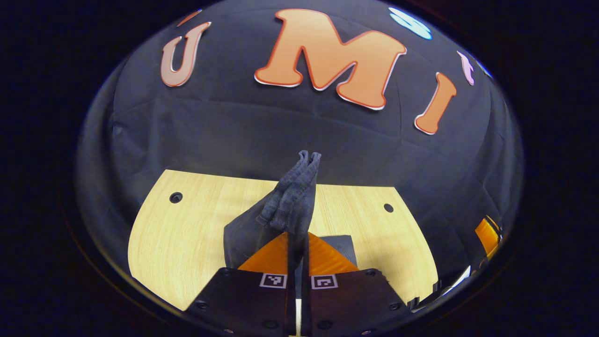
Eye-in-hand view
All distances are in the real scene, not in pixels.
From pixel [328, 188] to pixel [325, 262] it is 59.9 cm.
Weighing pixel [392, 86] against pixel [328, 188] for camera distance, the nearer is pixel [392, 86].
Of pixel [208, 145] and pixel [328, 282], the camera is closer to pixel [328, 282].
